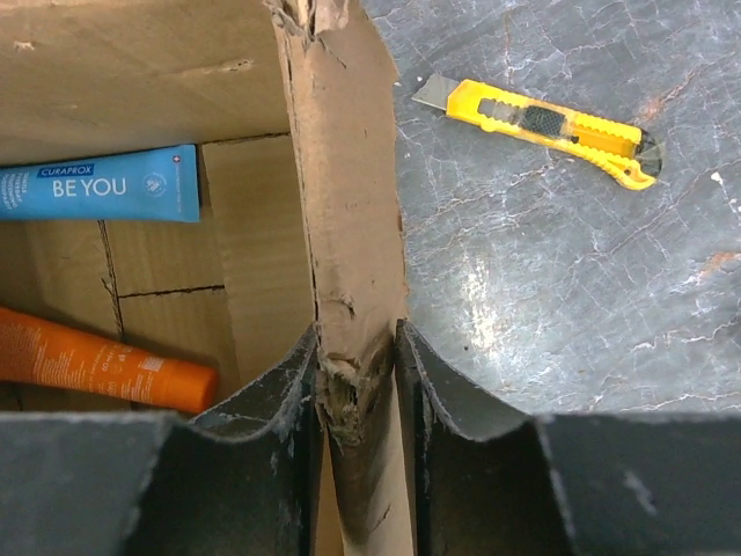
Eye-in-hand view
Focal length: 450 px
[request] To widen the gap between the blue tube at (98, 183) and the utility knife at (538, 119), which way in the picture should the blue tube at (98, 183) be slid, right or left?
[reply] left
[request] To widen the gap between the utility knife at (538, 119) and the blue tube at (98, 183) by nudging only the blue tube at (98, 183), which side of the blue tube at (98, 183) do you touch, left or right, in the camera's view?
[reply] right
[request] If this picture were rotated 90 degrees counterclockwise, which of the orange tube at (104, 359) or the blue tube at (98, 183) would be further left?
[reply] the blue tube
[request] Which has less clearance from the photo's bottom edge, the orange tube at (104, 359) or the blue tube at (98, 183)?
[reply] the orange tube
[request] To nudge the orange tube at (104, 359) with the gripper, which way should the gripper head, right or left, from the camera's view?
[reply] left
